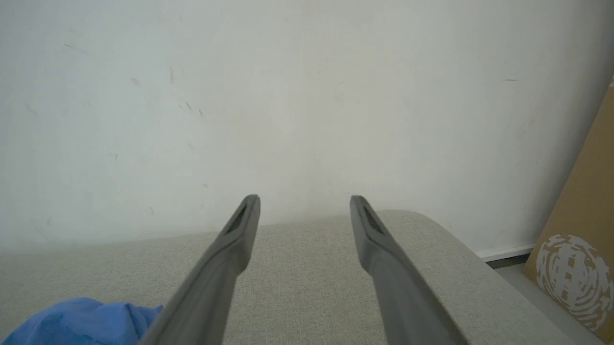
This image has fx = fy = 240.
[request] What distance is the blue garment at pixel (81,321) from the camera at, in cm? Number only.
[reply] 20.1
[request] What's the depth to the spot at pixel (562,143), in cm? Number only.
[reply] 53.5
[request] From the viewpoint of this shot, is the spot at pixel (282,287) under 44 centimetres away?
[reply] yes
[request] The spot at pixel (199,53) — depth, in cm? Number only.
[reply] 39.2
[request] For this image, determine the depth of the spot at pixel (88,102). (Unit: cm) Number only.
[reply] 40.3
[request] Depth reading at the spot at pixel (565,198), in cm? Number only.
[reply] 53.3
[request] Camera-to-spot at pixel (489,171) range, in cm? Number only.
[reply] 55.3
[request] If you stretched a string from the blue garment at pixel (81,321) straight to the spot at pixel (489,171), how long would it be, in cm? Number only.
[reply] 74.3
